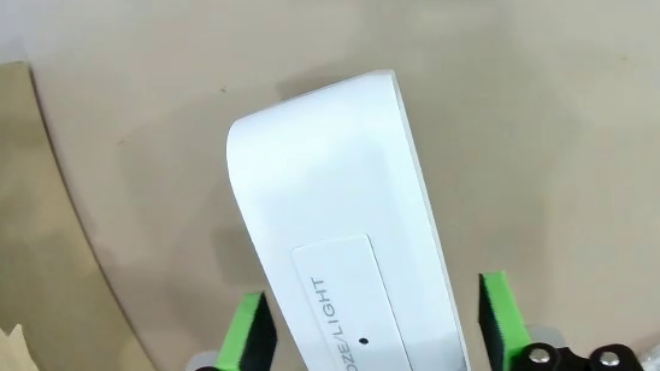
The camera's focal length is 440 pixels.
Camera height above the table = 7 in
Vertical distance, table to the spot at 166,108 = 0 in
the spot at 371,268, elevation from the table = 3 in
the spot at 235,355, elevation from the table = 3 in
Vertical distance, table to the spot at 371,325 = 3 in
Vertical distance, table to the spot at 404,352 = 3 in
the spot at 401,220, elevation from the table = 3 in
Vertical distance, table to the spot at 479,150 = 0 in
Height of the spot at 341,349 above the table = 3 in
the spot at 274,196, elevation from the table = 3 in
